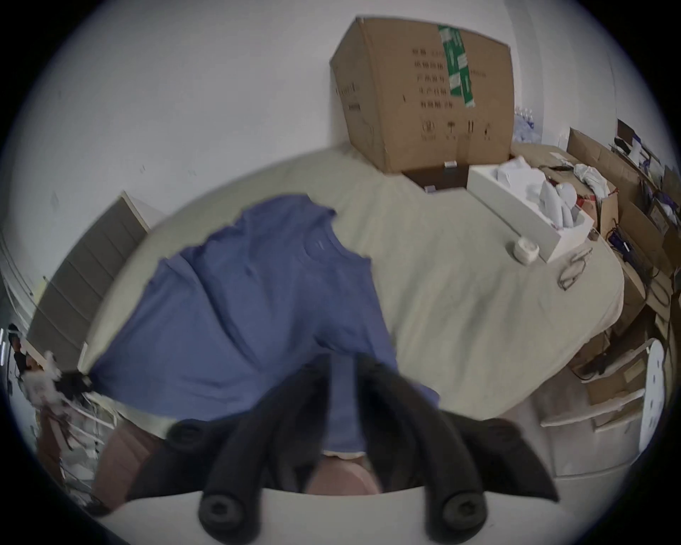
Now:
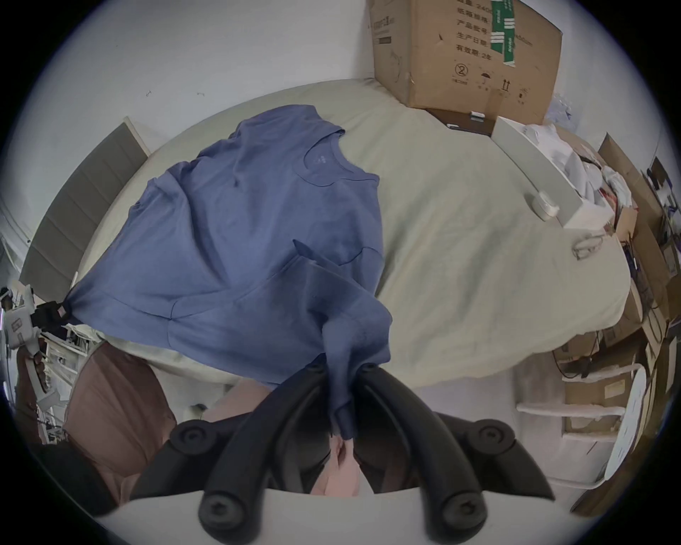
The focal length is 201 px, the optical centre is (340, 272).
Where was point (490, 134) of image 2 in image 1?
[465, 186]
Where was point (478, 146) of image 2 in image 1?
[456, 206]
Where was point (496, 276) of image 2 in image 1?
[485, 342]
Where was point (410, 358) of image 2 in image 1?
hidden
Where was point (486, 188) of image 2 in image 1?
[469, 253]
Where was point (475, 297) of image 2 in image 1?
[468, 367]
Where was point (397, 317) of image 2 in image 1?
hidden
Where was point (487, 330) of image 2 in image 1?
[482, 391]
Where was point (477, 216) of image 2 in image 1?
[464, 288]
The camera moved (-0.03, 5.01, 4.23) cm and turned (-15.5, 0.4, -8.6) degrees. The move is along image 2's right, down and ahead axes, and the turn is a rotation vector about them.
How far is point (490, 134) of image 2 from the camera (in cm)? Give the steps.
In image 1: (465, 186)
Lens distortion: too large to triangulate
Depth by eye ≈ 32.2 cm
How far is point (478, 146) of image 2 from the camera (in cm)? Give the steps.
In image 1: (456, 206)
Lens distortion: too large to triangulate
Depth by eye ≈ 29.2 cm
